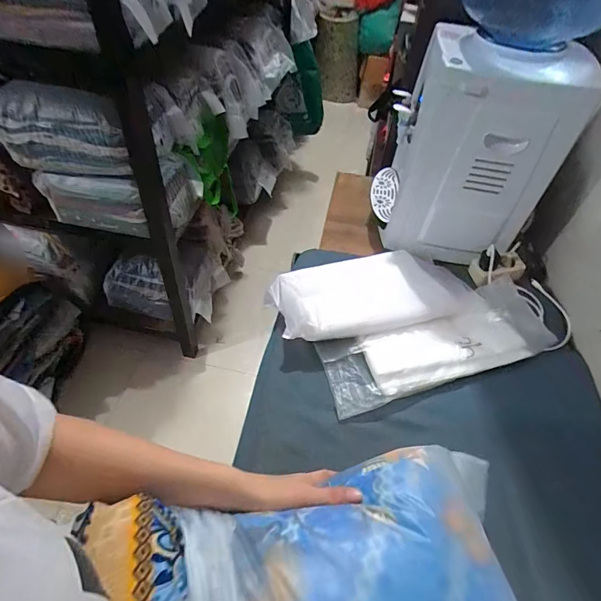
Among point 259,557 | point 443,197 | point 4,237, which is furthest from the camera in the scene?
point 4,237

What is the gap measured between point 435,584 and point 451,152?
28.82 inches

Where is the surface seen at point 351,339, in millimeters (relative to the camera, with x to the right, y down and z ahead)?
(96, 73, 732)

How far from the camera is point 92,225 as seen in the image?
1126 mm

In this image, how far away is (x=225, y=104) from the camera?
1.283 metres

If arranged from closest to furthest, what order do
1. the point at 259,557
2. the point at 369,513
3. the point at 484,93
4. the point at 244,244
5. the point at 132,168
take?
the point at 259,557
the point at 369,513
the point at 484,93
the point at 132,168
the point at 244,244

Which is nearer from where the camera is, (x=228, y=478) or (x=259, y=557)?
(x=259, y=557)

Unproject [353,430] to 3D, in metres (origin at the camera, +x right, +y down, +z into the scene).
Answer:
(0.087, 0.215, 0.645)

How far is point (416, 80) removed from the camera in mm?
920

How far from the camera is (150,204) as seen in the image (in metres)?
1.047

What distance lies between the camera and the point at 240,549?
1.134 feet

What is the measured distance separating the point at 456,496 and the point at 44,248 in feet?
4.785

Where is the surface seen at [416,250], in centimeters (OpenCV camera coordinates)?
(28.7, -12.5, 97.1)

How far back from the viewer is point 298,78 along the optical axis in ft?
6.559

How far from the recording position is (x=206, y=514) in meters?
0.391

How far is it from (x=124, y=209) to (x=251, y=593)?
3.298 ft

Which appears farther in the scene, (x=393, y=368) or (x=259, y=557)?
(x=393, y=368)

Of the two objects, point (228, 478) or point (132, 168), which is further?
point (132, 168)

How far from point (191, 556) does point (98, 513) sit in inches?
3.49

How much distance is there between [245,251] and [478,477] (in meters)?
1.755

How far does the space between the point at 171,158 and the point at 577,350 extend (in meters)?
1.091

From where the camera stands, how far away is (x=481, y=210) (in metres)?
0.859

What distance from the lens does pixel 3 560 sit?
193mm
